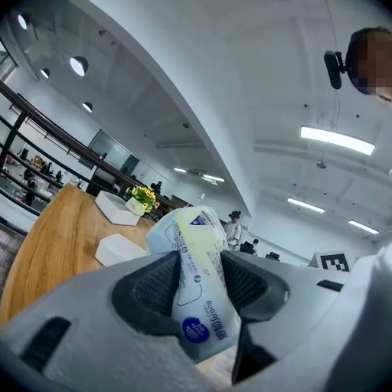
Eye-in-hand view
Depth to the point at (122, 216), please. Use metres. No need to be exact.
approx. 0.58 metres
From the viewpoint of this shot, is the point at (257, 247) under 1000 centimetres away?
yes
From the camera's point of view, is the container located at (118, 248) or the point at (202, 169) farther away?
the point at (202, 169)
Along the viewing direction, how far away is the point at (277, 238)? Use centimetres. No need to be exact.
approx. 392 centimetres
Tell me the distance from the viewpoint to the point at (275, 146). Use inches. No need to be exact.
approx. 100 inches
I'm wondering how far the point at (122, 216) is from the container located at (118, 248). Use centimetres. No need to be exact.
approx. 30 centimetres
